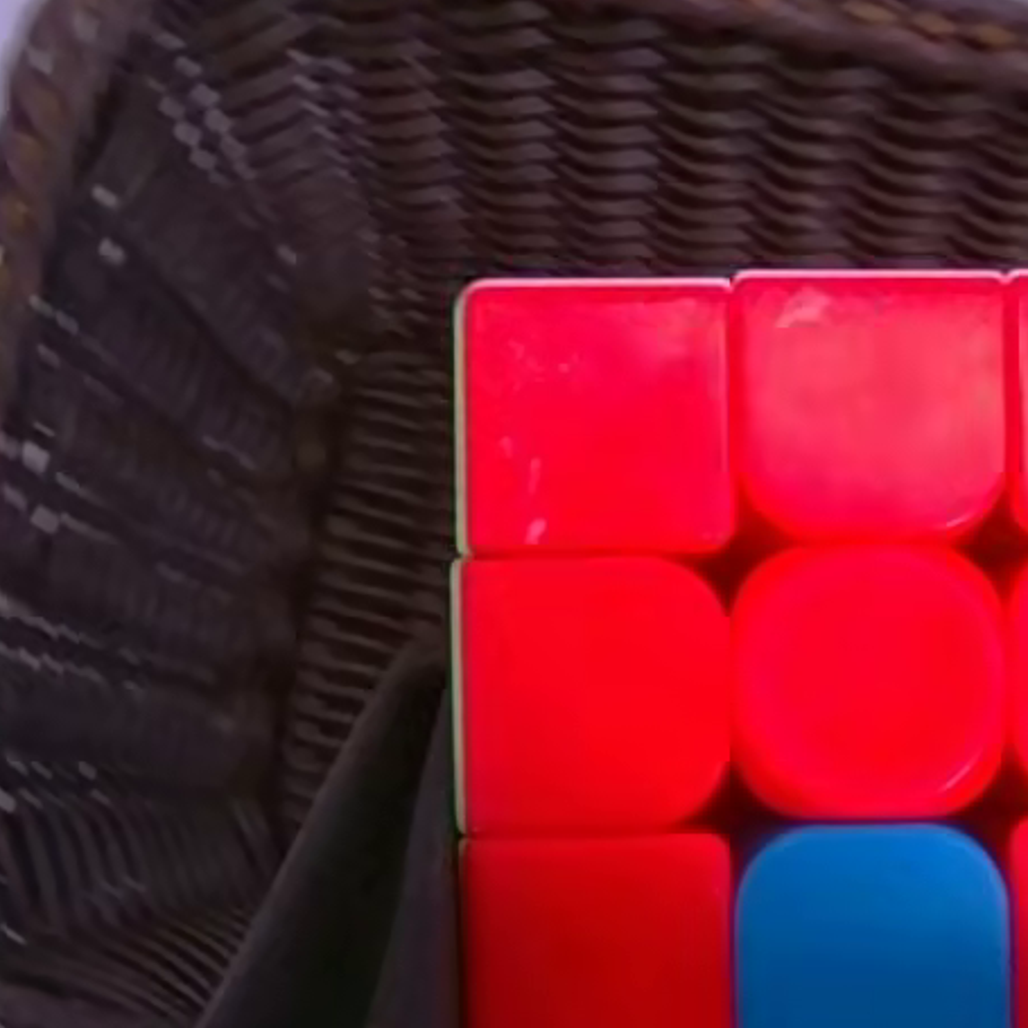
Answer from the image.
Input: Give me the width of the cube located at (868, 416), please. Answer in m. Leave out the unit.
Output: 0.020
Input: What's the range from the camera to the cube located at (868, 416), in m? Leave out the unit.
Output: 0.106
